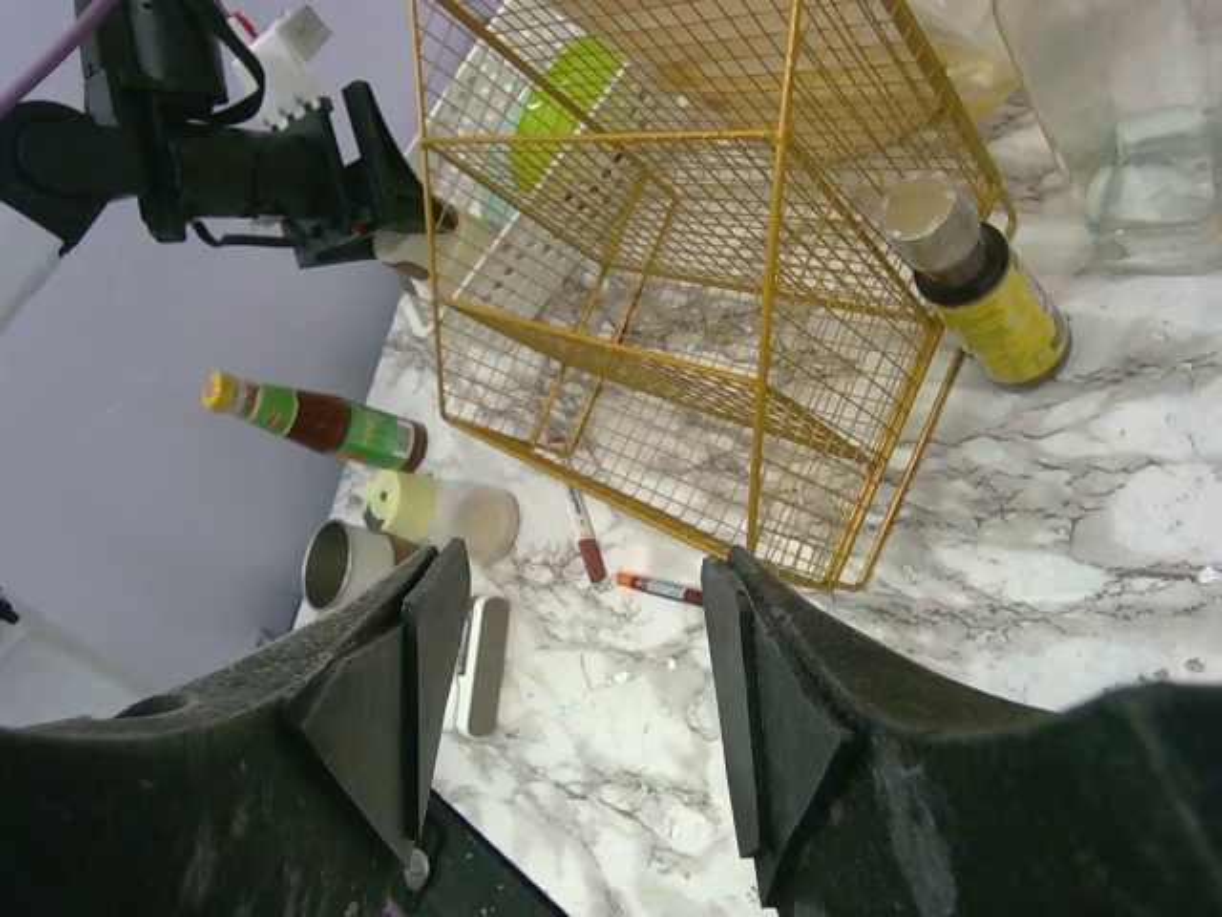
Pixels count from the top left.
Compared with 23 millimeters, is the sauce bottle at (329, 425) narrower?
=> No.
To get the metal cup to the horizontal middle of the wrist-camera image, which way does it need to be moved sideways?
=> Right.
